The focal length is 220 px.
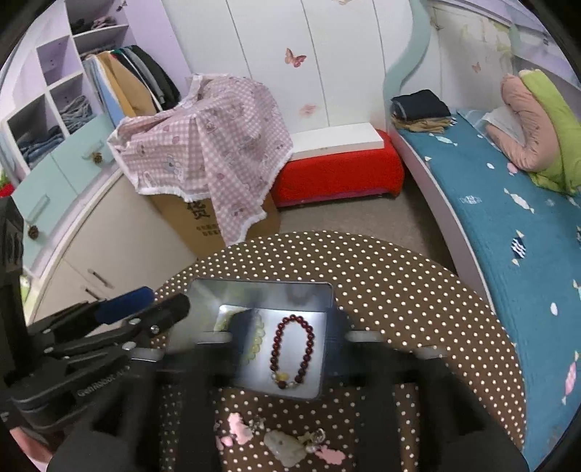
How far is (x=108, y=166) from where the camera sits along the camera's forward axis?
746 mm

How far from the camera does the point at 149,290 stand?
0.550ft

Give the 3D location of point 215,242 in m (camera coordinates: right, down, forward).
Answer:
(-0.358, 0.005, 1.100)

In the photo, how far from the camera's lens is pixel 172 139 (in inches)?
25.54

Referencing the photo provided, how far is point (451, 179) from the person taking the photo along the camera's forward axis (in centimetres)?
68.9

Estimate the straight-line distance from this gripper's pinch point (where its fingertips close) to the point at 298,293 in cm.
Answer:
6.8

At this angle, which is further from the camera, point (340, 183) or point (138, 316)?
point (340, 183)

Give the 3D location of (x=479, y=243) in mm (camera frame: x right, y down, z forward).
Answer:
(590, 7, 497)

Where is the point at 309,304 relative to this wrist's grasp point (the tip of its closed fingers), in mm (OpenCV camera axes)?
(21, 25, 83)

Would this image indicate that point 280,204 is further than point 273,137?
Yes

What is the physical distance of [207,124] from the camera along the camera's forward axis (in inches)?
25.78

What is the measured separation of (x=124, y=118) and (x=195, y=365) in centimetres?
104.5

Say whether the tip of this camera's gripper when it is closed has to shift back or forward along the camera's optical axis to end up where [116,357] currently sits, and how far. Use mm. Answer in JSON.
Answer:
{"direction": "back", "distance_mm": 64}

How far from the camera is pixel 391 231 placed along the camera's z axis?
3.715 feet

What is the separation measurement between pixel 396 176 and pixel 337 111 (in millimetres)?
547

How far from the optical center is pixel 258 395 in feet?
0.610

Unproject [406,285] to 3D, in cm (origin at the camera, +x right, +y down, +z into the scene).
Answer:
(13.3, 4.9, 22.0)

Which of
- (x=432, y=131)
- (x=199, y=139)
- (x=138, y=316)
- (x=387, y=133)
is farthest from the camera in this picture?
(x=387, y=133)

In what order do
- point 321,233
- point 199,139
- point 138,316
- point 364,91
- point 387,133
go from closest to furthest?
point 138,316 → point 321,233 → point 199,139 → point 364,91 → point 387,133

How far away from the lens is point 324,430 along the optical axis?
149 mm

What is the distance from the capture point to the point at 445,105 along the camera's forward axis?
82.6 centimetres

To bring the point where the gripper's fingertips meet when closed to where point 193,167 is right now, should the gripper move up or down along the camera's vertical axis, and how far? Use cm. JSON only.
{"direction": "up", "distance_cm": 29.5}

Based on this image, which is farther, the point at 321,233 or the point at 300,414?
the point at 321,233

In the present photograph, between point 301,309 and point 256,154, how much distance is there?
90.4 cm

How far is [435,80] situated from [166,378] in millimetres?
1670

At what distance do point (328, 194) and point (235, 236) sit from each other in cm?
67.1

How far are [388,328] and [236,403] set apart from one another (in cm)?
17.4
